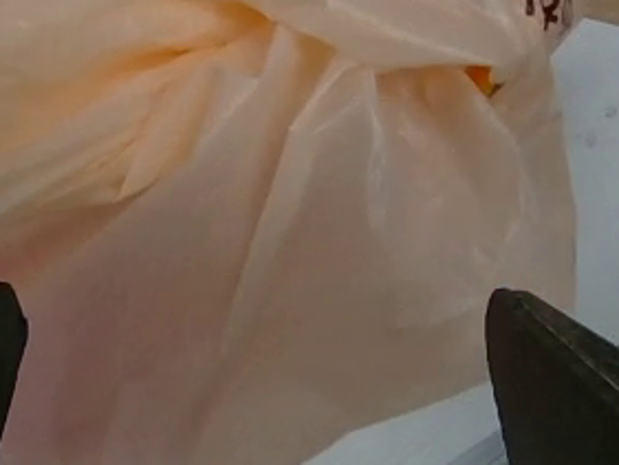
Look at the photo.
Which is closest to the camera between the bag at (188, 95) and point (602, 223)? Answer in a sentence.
The bag at (188, 95) is nearer.
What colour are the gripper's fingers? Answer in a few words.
Black or very dark grey
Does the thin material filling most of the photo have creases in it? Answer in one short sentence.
Yes, it has many folds and creases.
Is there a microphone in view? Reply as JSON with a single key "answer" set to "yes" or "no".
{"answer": "no"}
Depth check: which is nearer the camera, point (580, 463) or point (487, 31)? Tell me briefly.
Point (580, 463).
